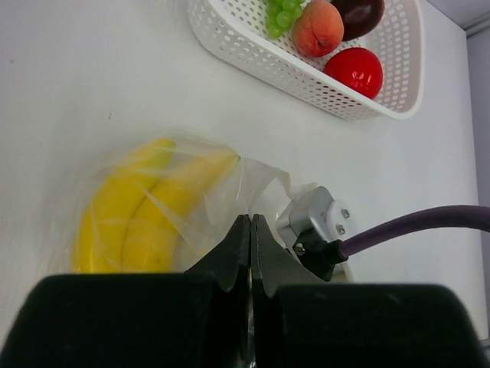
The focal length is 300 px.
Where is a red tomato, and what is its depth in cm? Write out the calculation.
Position in the image: (354, 67)
Edges: (335, 56), (382, 81)
Span in pixels = sqrt((382 - 335)^2 + (81 - 56)^2) = 53 px
Actual span ≈ 7.0 cm
Distance from the camera = focal length * actual span / span in pixels = 300 * 7.0 / 53 = 39.6 cm
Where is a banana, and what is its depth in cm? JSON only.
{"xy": [99, 239], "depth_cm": 24.0}
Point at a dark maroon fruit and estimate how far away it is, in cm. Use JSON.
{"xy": [361, 15], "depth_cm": 40.8}
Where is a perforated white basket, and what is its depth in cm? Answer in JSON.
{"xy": [228, 27], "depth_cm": 27.1}
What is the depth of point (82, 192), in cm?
26.7
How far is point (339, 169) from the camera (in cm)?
43.8
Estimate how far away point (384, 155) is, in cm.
49.7
